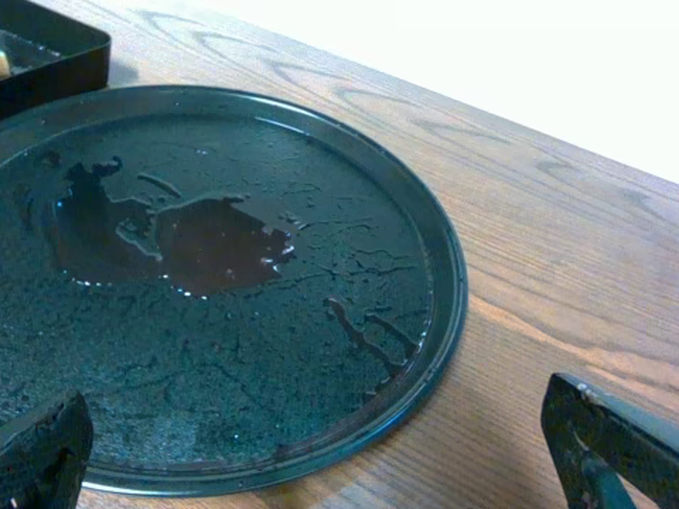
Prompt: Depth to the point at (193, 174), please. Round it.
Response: 14 inches

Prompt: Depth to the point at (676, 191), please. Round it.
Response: 20 inches

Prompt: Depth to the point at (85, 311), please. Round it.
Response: 10 inches

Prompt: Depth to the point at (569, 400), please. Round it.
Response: 4 inches

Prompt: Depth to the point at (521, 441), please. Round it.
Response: 10 inches

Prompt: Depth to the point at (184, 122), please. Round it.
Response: 16 inches

